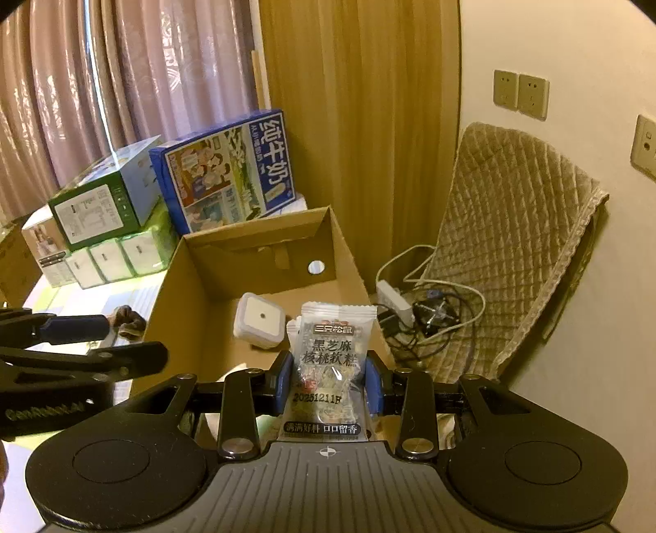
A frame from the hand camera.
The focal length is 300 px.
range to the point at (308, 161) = 719 mm
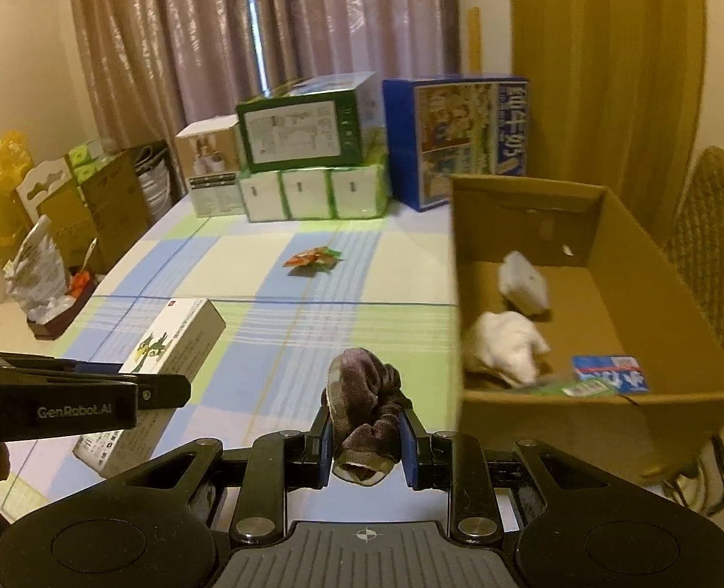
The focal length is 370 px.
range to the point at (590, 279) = 462 mm
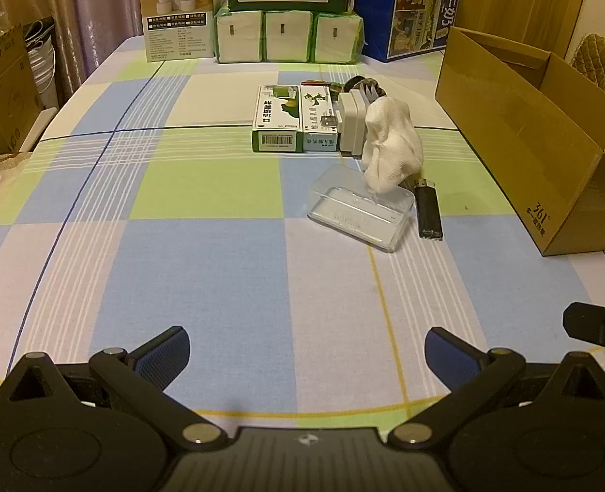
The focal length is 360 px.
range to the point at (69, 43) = 1193 mm
